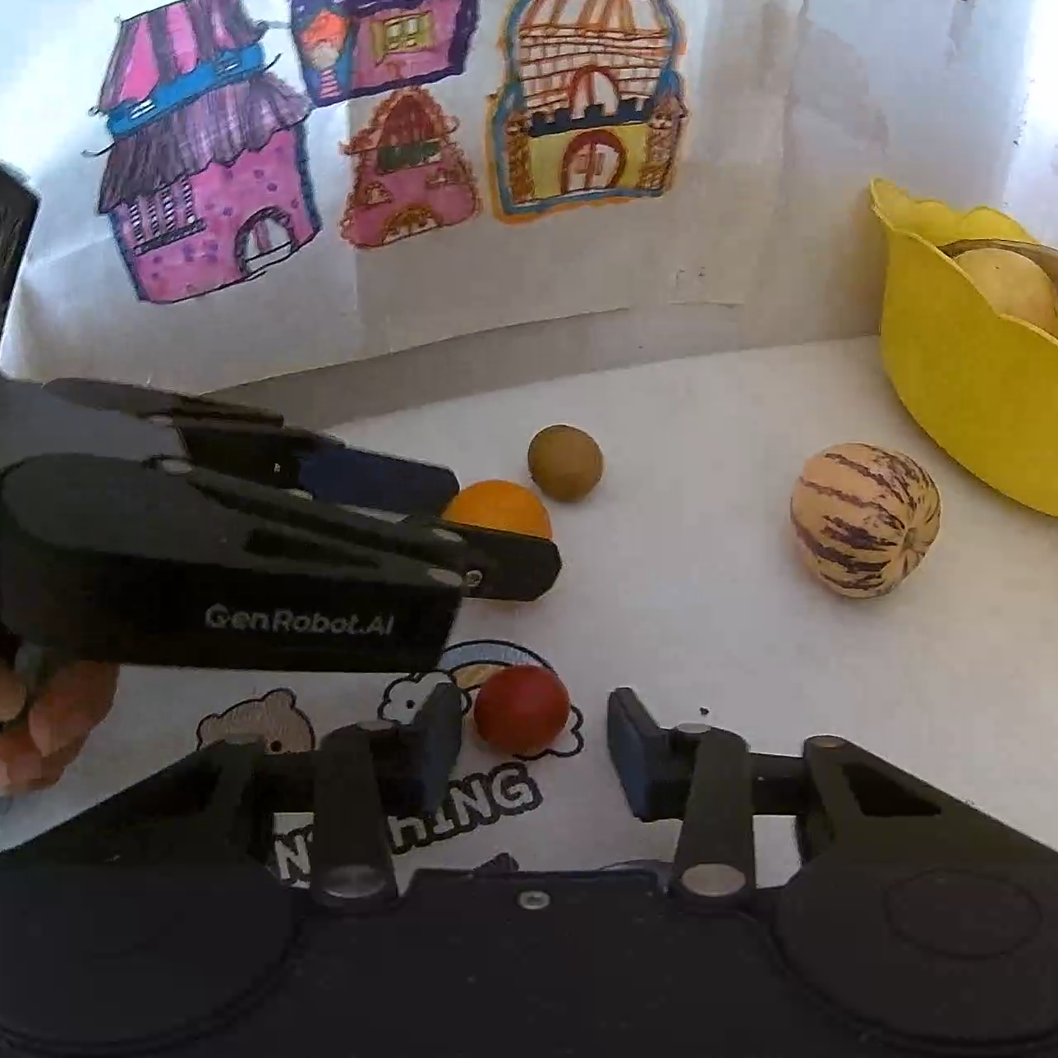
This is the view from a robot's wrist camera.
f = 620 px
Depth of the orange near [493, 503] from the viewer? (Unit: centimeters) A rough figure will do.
19 centimeters.

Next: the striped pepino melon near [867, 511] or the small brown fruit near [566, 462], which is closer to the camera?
The striped pepino melon.

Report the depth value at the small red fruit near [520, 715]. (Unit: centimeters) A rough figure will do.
15 centimeters.

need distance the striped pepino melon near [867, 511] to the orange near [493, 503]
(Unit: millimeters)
115 millimeters.

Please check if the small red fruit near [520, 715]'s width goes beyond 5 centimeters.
No.

